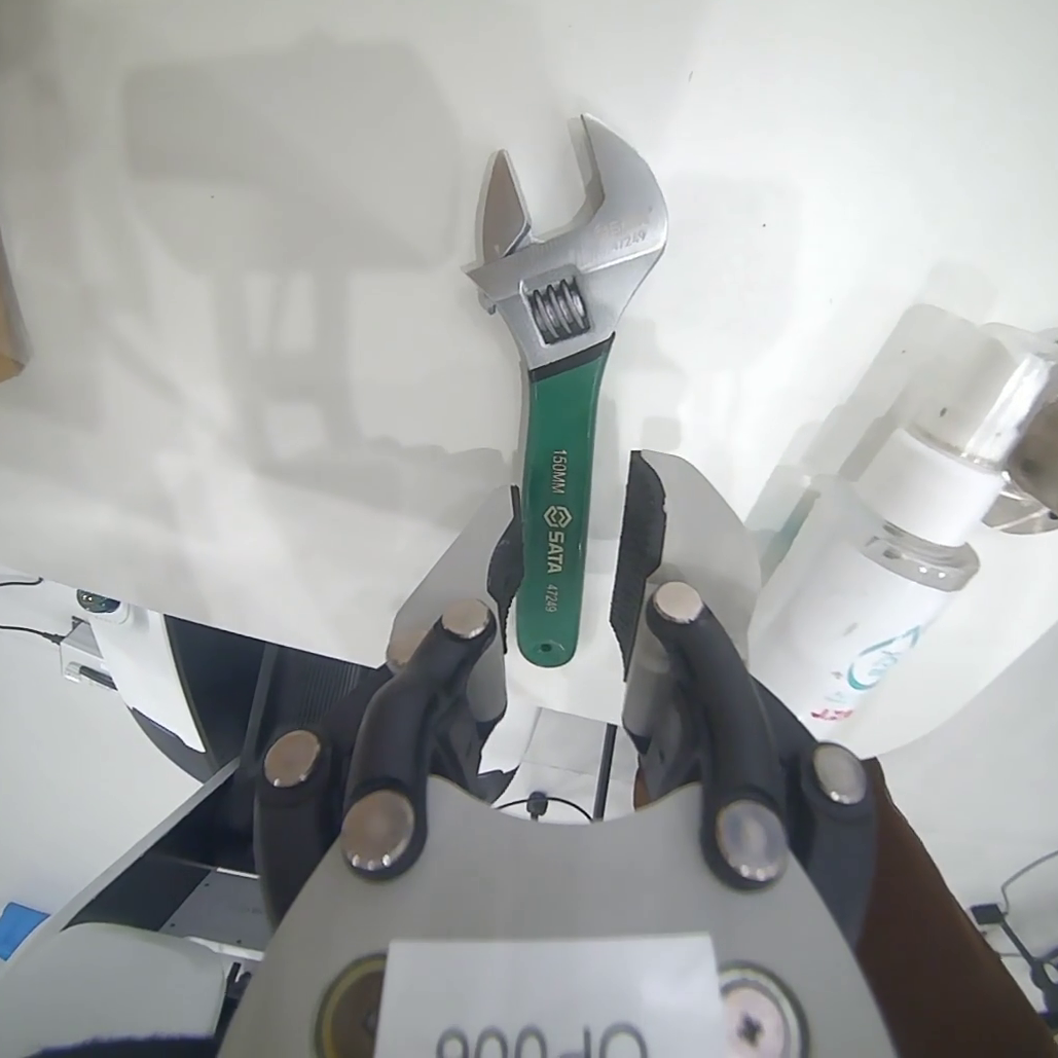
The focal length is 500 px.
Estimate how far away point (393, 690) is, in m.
0.07
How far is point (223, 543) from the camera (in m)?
0.16
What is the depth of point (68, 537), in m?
0.16
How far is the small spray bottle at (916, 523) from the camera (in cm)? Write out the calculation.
Physical size ~ 3.4 cm
Edge pixels: (861, 476), (975, 572)
Size in pixels = sqrt((975 - 861)**2 + (572 - 476)**2) = 149 px
Depth = focal length * physical size / size in pixels = 500 * 3.4 / 149 = 11.4 cm
